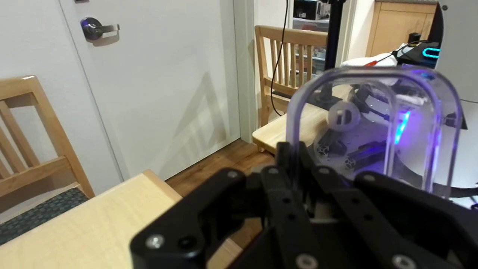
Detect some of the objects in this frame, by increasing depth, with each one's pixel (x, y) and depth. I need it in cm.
- wooden chair: [19, 91], 91.7 cm
- metal door handle: [93, 29], 113.2 cm
- white door: [164, 86], 148.6 cm
- wooden chair: [294, 68], 149.2 cm
- wooden cabinet: [392, 23], 276.7 cm

